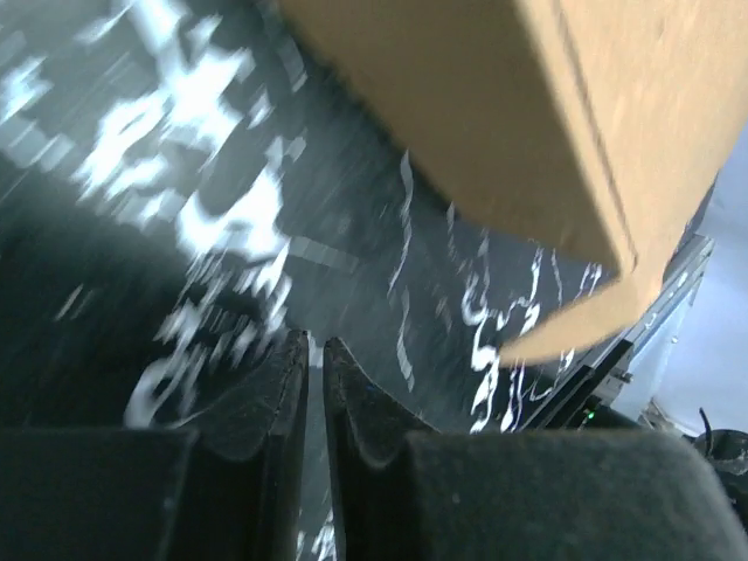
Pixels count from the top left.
Q: Is the cardboard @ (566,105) positioned to the left or right of the gripper in this frame?
A: right
